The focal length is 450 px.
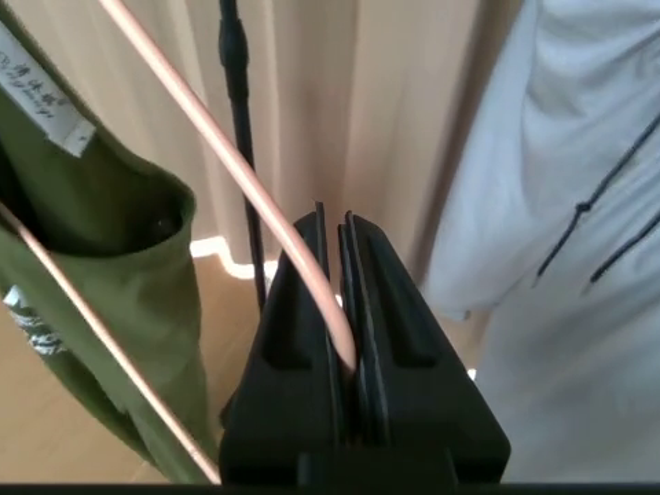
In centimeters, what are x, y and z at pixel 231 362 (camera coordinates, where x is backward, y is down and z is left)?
(-112.5, 29.6, 25.2)

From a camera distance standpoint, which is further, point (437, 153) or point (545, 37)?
point (437, 153)

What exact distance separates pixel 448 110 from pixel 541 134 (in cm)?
13.1

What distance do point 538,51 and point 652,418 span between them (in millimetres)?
322

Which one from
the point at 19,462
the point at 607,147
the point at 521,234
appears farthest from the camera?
the point at 19,462

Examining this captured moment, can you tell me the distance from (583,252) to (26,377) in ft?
4.132

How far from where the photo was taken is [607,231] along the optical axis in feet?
1.199

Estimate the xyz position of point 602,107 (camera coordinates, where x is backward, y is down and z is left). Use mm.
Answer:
(-379, -115, -225)

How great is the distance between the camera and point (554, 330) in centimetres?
44.4

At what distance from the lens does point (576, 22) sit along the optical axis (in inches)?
14.89

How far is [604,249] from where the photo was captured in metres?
0.370

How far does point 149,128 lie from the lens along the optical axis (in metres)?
0.978

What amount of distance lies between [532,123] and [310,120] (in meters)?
0.403

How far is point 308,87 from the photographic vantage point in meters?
0.719

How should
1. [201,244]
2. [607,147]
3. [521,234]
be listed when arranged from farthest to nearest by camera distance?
1. [201,244]
2. [521,234]
3. [607,147]

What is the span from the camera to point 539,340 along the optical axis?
18.66 inches

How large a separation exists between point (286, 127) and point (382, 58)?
21.4 cm

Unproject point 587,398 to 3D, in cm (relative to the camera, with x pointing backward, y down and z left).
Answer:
(-39.7, 13.1, -22.4)

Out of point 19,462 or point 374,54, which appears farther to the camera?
point 19,462

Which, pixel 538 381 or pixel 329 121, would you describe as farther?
pixel 329 121

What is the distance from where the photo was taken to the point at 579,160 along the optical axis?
405mm

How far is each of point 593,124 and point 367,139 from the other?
1.319 feet

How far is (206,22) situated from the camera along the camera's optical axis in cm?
69.1
